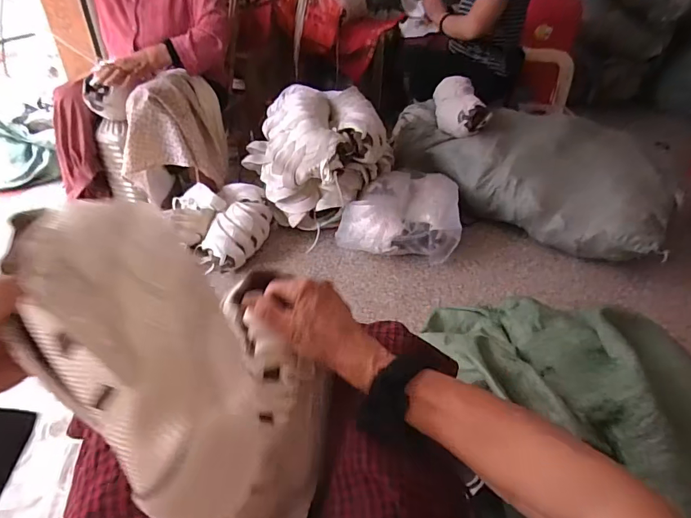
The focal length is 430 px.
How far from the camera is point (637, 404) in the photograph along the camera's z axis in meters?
0.626

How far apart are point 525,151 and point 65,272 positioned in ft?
4.338

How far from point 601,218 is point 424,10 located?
3.734ft

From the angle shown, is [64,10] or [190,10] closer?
[190,10]

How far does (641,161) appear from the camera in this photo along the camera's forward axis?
4.079 feet

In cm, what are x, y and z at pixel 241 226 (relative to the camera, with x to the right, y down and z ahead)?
(-29.1, -9.1, 121.5)

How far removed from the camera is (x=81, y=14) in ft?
5.565

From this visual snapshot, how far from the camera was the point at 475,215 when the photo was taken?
4.537 feet

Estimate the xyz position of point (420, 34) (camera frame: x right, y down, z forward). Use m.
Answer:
(0.328, -0.975, 1.862)

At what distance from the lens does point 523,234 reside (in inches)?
53.03

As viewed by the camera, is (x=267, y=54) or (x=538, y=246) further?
(x=267, y=54)

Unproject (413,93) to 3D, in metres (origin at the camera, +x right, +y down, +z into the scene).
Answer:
(0.269, -0.651, 1.692)

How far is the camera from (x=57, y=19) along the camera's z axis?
1.727 metres

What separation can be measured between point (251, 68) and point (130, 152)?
700 mm

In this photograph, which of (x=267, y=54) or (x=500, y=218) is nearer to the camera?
(x=500, y=218)

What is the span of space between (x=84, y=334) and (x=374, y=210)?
1.024 metres

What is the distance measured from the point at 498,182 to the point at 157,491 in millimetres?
1273

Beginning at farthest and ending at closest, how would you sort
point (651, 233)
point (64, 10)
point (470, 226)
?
1. point (64, 10)
2. point (470, 226)
3. point (651, 233)

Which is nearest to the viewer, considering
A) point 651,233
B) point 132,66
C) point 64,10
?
point 651,233

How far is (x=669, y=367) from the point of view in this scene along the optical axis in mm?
759

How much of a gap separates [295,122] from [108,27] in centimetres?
66.9

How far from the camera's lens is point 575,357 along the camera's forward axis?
79.6 cm

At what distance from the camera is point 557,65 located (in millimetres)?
1864
